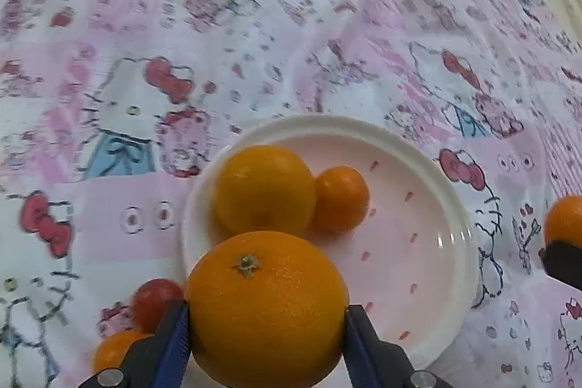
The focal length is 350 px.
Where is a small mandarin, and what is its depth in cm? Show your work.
Position in the image: (341, 199)
Edges: (337, 237), (345, 165)
Apparent size = √((345 - 337)² + (237 - 165)²) = 72 px
Real size ≈ 4.8 cm
Distance from the camera = focal length × real size / apparent size = 350 × 4.8 / 72 = 23.3 cm
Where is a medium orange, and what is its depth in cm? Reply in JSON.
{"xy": [265, 189], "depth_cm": 19.9}
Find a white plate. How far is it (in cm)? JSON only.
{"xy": [453, 210], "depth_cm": 23.6}
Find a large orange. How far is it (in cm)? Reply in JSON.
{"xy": [266, 312], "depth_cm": 10.1}
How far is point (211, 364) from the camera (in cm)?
10.6
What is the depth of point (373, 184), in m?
0.264
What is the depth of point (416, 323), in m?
0.209
